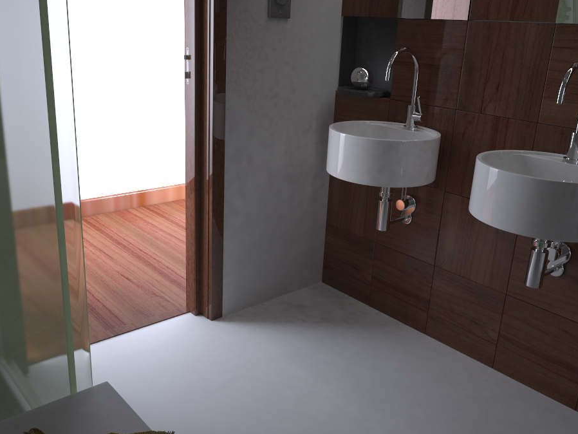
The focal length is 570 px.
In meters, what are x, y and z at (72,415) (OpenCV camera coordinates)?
(-0.44, 0.40, 1.16)

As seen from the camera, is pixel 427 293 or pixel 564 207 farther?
pixel 427 293

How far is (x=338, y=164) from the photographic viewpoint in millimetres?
2065

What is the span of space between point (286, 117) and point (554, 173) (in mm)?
1087

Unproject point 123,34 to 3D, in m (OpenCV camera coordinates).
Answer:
(-1.01, -1.12, 3.47)

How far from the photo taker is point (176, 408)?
6.23 feet

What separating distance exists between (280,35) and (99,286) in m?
1.43

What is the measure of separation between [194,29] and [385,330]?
145 cm

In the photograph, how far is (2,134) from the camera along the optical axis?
1006 mm

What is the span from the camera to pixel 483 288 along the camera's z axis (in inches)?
85.9

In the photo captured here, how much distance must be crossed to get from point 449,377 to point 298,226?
94 cm

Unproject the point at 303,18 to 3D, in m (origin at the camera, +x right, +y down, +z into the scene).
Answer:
(0.06, -0.82, 2.34)

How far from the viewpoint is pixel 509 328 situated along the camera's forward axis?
213 centimetres

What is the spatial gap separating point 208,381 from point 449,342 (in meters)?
1.00

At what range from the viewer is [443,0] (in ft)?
6.83

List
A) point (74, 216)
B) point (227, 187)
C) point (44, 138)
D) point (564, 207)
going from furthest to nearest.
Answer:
point (227, 187), point (564, 207), point (74, 216), point (44, 138)

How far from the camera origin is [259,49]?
2.24 meters

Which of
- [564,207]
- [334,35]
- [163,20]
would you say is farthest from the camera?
[163,20]

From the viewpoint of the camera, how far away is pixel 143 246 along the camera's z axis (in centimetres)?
320

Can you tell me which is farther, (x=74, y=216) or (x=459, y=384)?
(x=459, y=384)

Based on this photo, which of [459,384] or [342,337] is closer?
[459,384]

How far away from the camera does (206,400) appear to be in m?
1.95

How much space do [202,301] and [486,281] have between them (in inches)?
46.1
